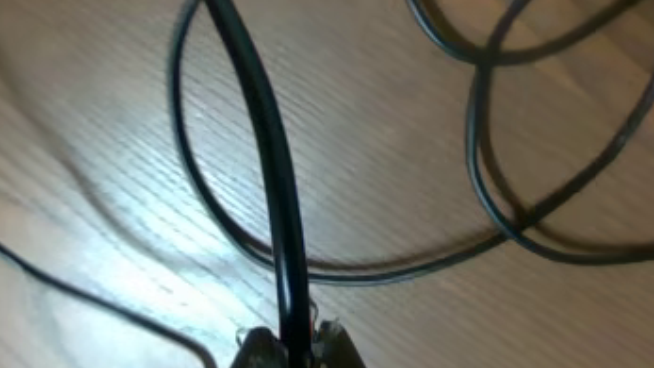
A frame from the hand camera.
[request] At what distance from the camera does the point at (475, 355) appear?
[reply] 280 mm
[request] What's the distance to the point at (564, 44) from the camera position?
[reply] 245 mm
[request] does the camera sit more than 100 mm from the point at (651, 176)
Write 1 for yes and 0 for no.
[reply] 1
[request] How far into the scene is the point at (600, 108), counting from the camera?
[reply] 249 mm
